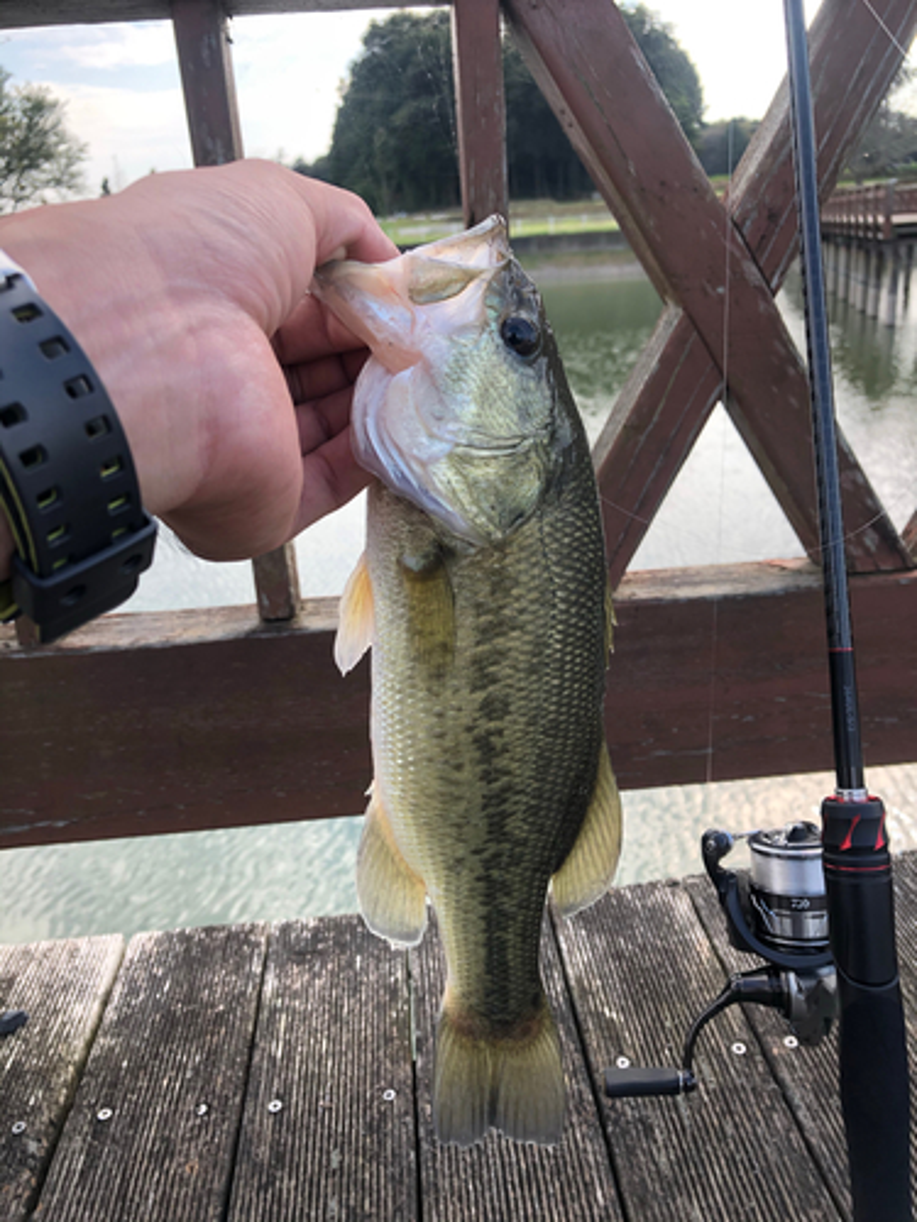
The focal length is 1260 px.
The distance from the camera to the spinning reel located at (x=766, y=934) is 20 in.
